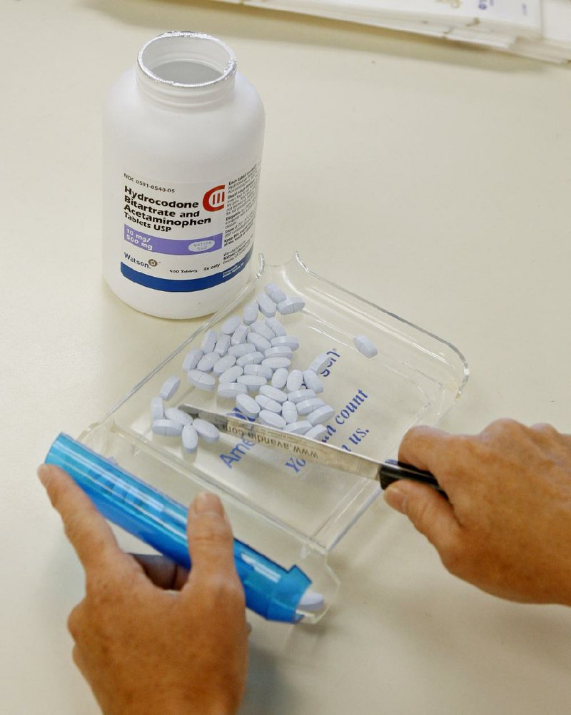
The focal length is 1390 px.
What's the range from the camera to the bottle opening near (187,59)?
68.6 centimeters.

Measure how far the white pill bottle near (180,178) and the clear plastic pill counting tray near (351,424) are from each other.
15.7 centimeters.

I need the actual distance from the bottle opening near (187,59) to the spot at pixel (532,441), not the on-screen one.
25.1 centimeters.

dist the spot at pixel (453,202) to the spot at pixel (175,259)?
22.1 centimeters.

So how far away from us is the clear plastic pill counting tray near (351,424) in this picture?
72.3 centimeters.

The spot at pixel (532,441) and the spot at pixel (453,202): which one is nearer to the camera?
The spot at pixel (532,441).

